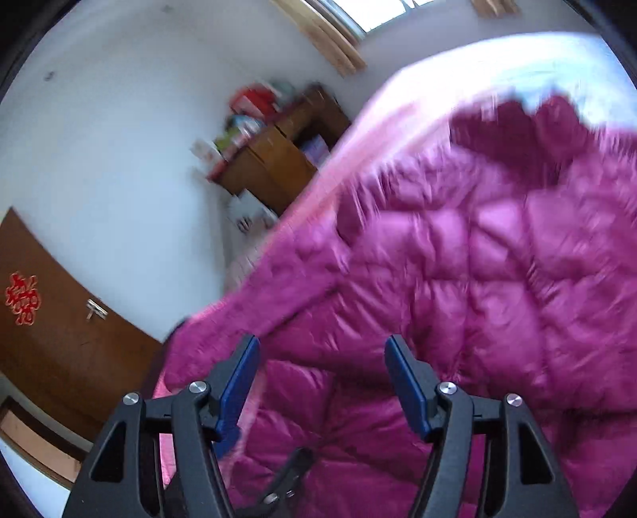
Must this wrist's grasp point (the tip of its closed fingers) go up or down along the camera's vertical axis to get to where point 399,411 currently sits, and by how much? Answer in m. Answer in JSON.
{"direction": "down", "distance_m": 0.044}

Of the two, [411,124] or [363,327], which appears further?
[411,124]

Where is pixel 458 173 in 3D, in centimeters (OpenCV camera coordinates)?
(14.2, -10.5, 20.5)

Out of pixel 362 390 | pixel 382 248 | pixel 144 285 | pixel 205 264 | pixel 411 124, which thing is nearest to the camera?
pixel 362 390

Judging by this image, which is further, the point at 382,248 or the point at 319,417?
the point at 382,248

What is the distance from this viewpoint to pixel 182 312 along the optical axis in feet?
5.036

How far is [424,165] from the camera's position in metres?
0.239

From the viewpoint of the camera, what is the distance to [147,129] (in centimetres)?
126.5

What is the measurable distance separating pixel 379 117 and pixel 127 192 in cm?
164.7

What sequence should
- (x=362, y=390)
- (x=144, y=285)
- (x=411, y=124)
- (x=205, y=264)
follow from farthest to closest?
(x=205, y=264), (x=144, y=285), (x=411, y=124), (x=362, y=390)

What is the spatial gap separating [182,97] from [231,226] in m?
1.273

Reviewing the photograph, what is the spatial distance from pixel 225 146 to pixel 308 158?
0.612 meters

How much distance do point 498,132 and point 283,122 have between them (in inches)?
63.46

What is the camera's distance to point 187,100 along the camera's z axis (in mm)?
1437

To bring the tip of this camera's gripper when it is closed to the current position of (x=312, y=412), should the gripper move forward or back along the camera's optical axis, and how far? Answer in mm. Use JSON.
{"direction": "forward", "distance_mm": 27}

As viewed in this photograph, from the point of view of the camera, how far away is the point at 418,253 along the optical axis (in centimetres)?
18.9

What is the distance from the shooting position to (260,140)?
131.6 centimetres

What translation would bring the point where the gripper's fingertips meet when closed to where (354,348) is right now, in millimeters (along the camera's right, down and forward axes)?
(24, 14, 37)

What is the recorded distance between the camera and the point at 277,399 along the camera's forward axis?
176 mm

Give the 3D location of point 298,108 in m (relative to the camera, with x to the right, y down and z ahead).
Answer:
(-0.151, -1.249, 1.505)

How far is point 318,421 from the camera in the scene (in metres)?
0.152

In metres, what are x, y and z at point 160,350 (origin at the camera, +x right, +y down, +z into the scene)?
(-0.468, 0.217, 0.590)

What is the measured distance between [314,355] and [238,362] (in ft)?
0.310

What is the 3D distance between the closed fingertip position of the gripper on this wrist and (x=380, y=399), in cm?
5.6

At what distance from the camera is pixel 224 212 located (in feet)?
5.724

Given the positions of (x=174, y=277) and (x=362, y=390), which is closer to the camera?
(x=362, y=390)

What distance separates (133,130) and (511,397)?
216.7cm
